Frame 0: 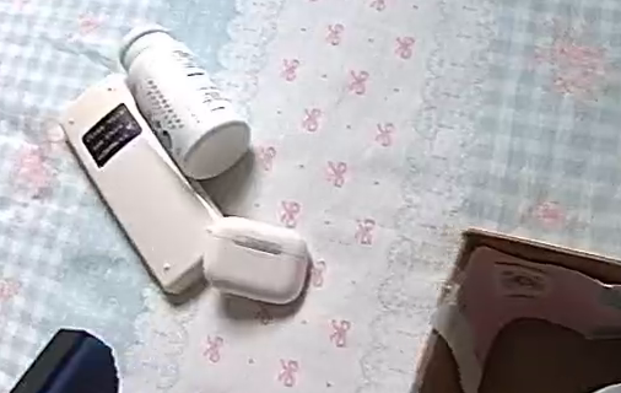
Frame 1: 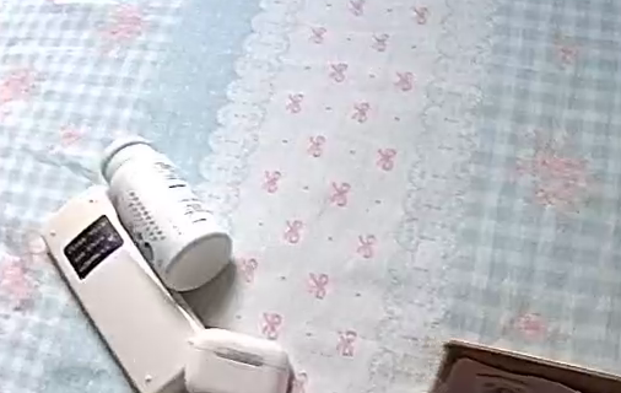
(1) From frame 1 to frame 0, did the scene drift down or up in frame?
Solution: up
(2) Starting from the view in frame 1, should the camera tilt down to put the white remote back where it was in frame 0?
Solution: yes
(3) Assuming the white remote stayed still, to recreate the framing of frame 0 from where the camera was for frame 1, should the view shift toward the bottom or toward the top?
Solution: toward the bottom
